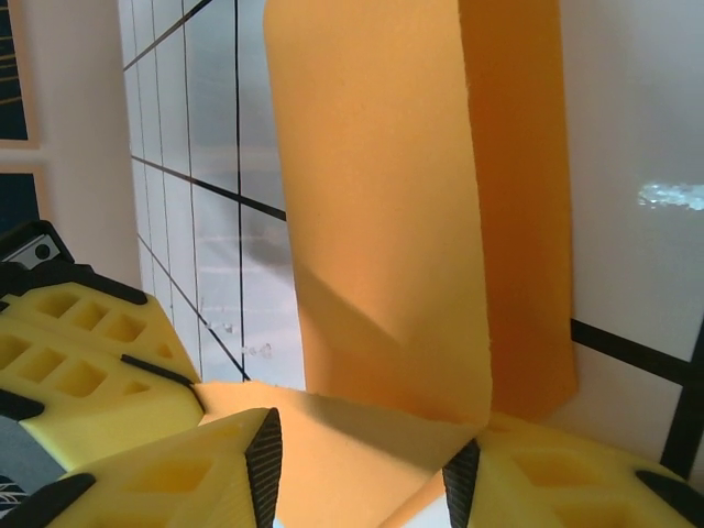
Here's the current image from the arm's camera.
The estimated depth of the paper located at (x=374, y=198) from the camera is 11 cm.
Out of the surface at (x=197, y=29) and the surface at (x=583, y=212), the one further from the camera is the surface at (x=197, y=29).
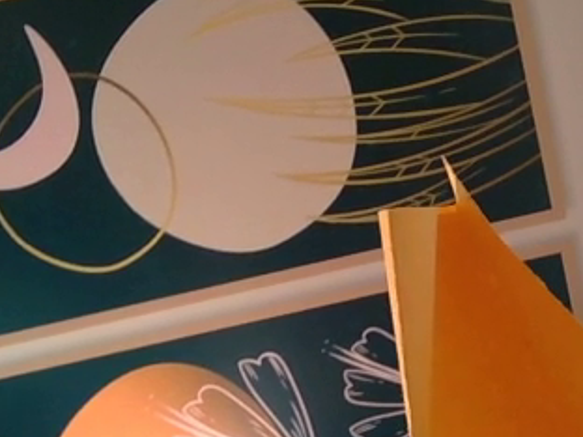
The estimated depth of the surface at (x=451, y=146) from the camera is 69 cm.
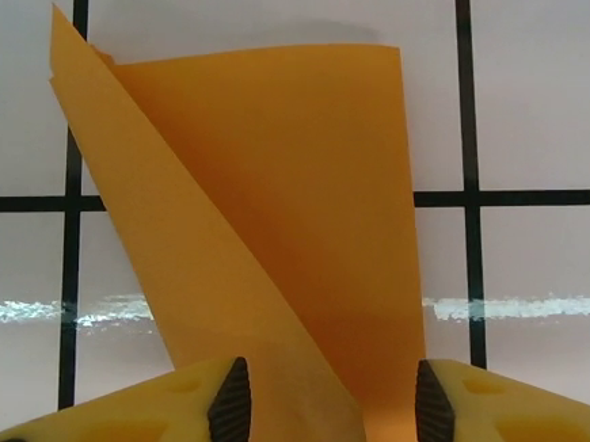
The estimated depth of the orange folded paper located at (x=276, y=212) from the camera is 13 cm.
